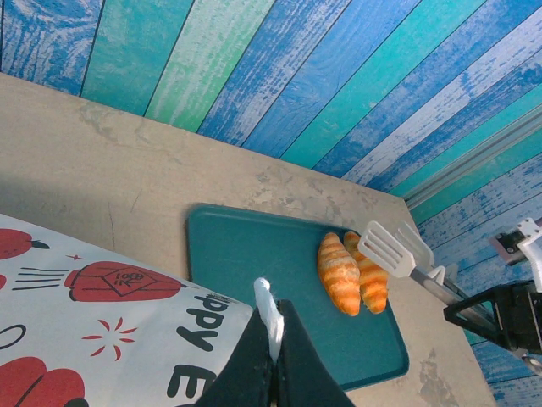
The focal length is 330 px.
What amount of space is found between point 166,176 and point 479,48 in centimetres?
57.4

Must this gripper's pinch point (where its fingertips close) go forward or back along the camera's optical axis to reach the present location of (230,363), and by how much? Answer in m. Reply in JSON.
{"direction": "back", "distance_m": 0.034}

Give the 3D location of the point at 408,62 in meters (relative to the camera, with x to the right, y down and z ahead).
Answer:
(0.236, -0.245, 0.569)

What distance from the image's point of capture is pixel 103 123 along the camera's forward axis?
47.3 centimetres

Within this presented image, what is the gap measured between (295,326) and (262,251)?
0.436 meters

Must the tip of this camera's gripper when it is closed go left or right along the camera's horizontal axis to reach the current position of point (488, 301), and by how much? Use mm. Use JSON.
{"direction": "right", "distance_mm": 254}

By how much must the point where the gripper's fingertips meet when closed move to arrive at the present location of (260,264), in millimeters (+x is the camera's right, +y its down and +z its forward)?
(-19, 58, 397)

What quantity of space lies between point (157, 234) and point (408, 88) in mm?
516

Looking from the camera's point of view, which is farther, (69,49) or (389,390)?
(389,390)

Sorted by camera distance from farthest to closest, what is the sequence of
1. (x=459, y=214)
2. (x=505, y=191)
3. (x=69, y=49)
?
(x=459, y=214), (x=505, y=191), (x=69, y=49)

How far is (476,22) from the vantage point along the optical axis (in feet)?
1.730

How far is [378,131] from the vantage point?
0.701 metres

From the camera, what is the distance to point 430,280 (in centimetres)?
42.3

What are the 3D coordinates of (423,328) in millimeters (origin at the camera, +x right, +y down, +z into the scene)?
(300, 247, 651)

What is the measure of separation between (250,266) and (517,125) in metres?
0.713

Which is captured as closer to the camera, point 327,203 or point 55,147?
point 55,147

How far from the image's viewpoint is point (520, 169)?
75.4cm

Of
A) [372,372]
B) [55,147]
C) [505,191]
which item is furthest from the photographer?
[505,191]

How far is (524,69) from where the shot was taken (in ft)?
2.068

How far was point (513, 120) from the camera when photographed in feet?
2.487

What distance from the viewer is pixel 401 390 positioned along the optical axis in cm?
52.7

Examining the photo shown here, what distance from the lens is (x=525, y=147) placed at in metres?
0.753

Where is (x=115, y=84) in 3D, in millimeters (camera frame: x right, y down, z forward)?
(-236, -179, 493)

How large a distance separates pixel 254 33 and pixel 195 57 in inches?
3.68

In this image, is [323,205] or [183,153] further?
[323,205]

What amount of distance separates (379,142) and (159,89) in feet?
1.545

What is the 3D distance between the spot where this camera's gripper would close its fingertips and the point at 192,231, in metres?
0.376
